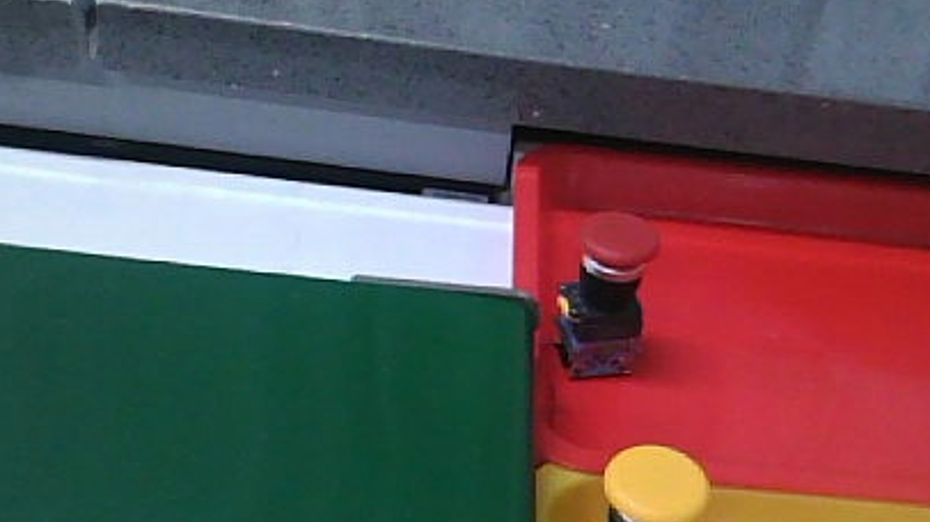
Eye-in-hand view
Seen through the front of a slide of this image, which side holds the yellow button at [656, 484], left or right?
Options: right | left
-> right
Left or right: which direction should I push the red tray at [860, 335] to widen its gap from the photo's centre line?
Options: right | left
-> right
